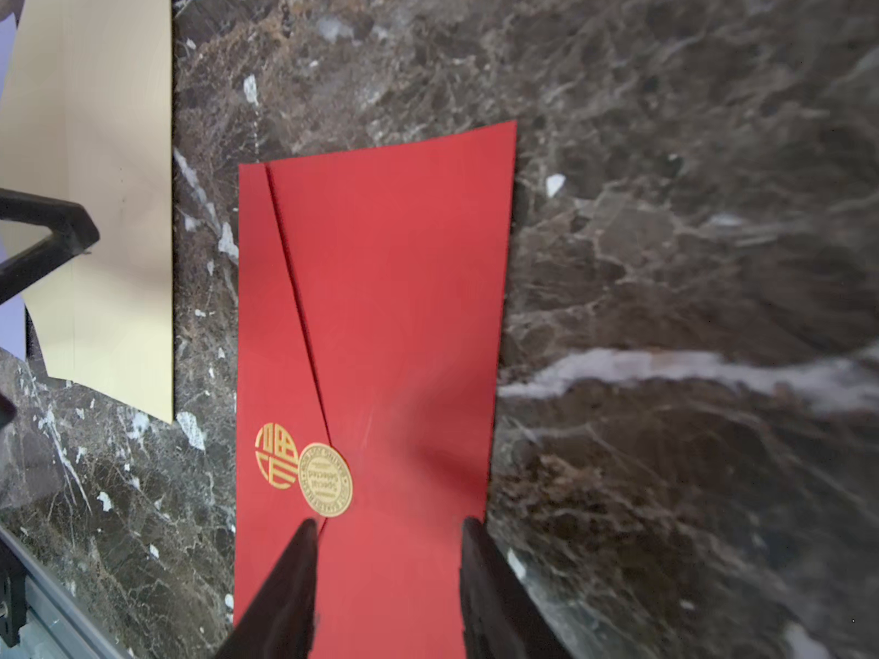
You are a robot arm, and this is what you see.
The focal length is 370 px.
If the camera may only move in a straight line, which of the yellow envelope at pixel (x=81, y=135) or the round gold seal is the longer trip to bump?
The yellow envelope.
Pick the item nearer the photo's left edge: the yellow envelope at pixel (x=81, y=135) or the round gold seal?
The yellow envelope.
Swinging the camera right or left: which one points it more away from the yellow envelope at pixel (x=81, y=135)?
Right.
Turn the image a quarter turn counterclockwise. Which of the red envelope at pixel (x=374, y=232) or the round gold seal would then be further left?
The red envelope.
